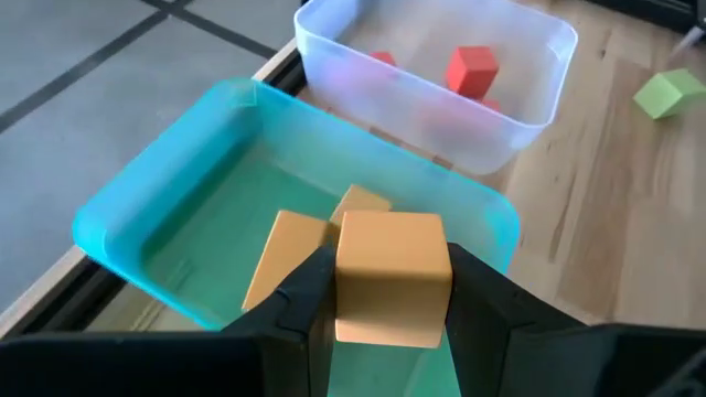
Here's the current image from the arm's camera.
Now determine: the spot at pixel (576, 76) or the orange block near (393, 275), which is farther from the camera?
the spot at pixel (576, 76)

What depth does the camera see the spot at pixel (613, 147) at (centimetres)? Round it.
approx. 30 cm

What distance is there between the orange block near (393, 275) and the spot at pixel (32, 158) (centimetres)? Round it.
approx. 160 cm

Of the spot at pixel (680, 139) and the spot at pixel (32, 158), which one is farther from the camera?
the spot at pixel (32, 158)

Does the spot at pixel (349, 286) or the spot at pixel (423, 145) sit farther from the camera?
the spot at pixel (423, 145)

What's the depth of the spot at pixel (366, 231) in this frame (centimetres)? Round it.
approx. 10 cm

